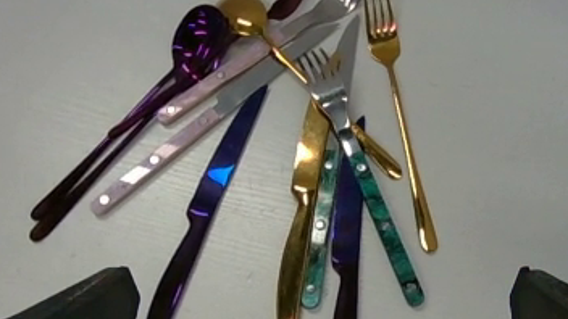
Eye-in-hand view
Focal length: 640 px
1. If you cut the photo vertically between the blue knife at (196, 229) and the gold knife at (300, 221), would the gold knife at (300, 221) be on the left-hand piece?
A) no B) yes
A
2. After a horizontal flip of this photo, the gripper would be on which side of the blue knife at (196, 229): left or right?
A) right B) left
B
